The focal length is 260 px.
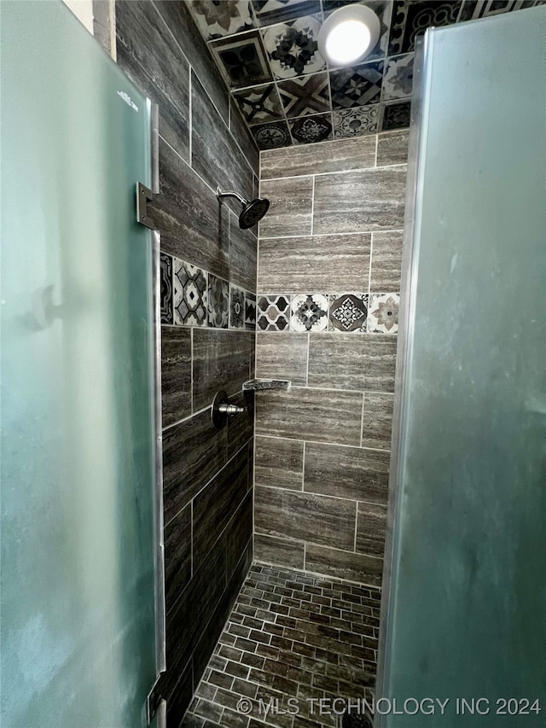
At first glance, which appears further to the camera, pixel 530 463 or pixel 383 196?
pixel 383 196

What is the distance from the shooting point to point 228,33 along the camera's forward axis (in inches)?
30.2

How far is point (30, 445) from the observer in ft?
1.13

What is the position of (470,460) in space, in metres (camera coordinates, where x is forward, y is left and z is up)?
(0.44, -0.32, -0.16)

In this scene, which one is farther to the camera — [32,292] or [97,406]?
[97,406]

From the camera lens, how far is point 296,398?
1333 mm

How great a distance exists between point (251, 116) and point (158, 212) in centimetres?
81

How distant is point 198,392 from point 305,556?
1112 mm

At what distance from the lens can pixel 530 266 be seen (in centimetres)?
40

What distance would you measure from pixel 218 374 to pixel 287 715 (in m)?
1.10

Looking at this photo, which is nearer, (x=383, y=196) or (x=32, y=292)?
(x=32, y=292)

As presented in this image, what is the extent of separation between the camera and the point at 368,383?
124cm

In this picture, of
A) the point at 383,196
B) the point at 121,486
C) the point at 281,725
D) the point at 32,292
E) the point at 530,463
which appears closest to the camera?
the point at 32,292

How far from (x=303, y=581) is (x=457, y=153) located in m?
1.67

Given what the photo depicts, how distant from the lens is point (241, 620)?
1.11 meters

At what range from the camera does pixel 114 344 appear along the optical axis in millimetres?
476

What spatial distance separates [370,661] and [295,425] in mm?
895

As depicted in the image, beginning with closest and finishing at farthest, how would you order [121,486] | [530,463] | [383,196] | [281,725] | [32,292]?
[32,292]
[530,463]
[121,486]
[281,725]
[383,196]

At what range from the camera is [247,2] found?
27.2 inches

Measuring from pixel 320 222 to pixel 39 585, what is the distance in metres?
1.40

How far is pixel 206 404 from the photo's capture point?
35.1 inches

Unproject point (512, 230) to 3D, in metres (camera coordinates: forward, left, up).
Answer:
(0.41, -0.37, 0.20)

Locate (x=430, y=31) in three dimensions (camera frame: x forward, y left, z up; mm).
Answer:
(415, -247, 522)
